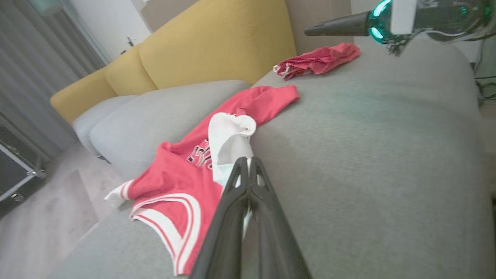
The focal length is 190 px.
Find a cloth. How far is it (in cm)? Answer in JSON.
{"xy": [317, 61], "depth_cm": 42.0}
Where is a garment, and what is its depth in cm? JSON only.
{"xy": [174, 192], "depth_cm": 28.7}
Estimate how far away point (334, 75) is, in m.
0.421
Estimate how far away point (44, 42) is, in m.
2.289
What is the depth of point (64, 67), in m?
2.477
